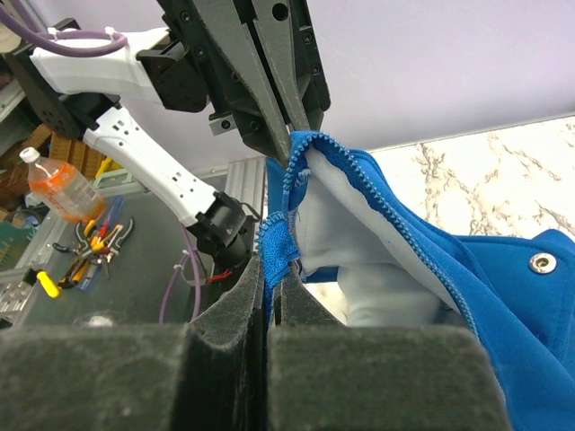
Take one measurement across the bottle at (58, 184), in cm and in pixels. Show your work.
Physical span ≈ 10.0 cm
Opposite edges: (43, 201), (74, 168)
Span in pixels = √((74 − 43)² + (201 − 168)²) = 45 px
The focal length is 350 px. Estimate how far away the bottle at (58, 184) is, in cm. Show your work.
Distance = focal length × physical span / span in pixels = 350 × 10.0 / 45 = 77.8 cm
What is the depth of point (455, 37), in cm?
62.8
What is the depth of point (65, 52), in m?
0.35
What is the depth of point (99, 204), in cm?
84.0
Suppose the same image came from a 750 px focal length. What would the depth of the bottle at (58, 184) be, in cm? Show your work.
Distance = focal length × physical span / span in pixels = 750 × 10.0 / 45 = 166.7 cm
